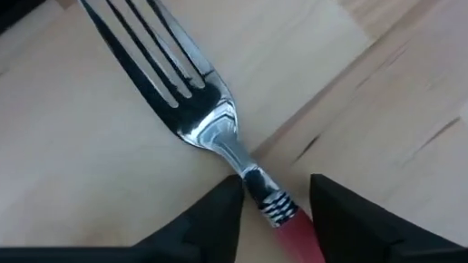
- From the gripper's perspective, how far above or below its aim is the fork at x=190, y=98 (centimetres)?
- 3.4 centimetres up.
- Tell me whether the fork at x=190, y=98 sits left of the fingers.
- Yes.
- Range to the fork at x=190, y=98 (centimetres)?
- 10.0 centimetres.
